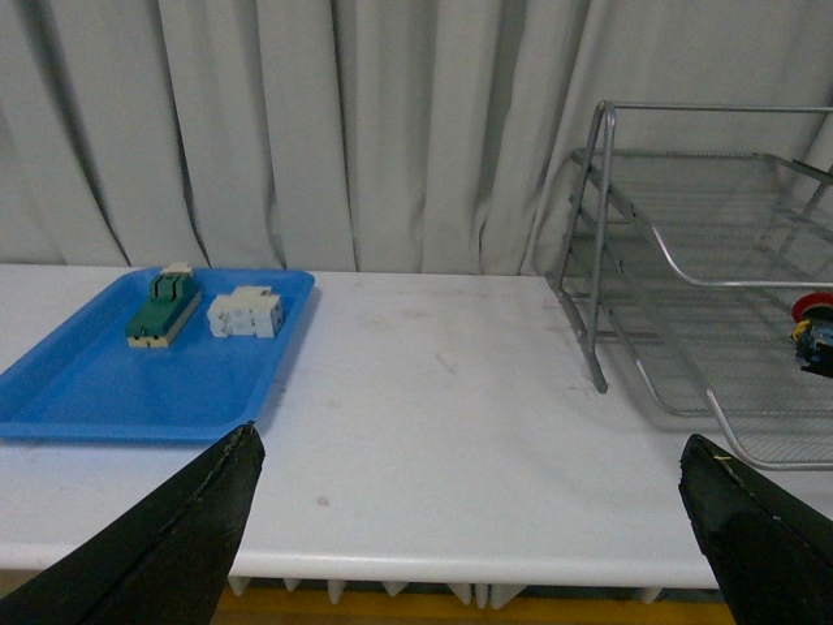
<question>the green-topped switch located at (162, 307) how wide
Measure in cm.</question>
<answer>About 5.4 centimeters across.</answer>
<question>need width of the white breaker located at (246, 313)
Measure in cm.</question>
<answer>8.5 centimeters, roughly.</answer>
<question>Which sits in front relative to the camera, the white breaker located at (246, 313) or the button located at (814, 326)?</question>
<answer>the button</answer>
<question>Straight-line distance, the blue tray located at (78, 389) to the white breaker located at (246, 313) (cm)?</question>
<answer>Roughly 18.6 centimeters.</answer>
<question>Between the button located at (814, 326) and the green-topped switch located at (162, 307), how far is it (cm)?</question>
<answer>Close to 65.4 centimeters.</answer>
